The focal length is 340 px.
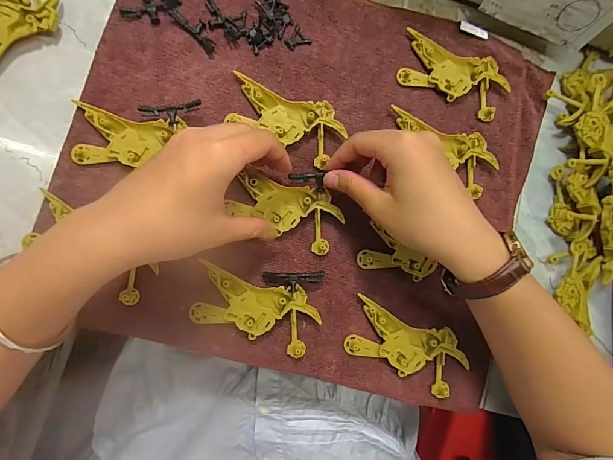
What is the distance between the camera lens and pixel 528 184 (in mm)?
323

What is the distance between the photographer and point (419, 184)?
0.684 feet

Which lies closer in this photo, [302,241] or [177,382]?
[302,241]

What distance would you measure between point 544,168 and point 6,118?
477mm

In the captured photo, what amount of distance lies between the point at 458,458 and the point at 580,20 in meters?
0.651

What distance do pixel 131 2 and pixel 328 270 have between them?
0.281 meters

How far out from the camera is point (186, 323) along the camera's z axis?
10.65 inches

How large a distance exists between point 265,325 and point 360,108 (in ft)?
0.673

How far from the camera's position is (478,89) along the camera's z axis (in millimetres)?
315

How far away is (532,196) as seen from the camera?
0.324 metres

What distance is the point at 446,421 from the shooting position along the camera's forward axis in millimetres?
607

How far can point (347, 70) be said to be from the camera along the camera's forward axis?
0.305m

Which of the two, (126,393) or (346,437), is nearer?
(346,437)

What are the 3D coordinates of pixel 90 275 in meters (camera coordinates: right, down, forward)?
(-0.112, 0.024, 0.176)

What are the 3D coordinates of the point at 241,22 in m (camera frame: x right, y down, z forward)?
(-0.057, -0.182, 0.296)

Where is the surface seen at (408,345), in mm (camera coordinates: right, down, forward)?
(85, 97, 283)

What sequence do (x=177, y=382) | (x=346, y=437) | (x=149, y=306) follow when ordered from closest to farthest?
(x=149, y=306) → (x=346, y=437) → (x=177, y=382)

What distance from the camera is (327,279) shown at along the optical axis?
289 millimetres

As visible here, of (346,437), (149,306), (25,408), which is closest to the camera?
(149,306)

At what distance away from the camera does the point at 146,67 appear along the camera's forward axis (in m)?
0.286

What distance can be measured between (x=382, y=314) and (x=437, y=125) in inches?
7.02

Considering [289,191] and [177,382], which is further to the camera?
[177,382]

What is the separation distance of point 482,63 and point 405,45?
0.239 ft
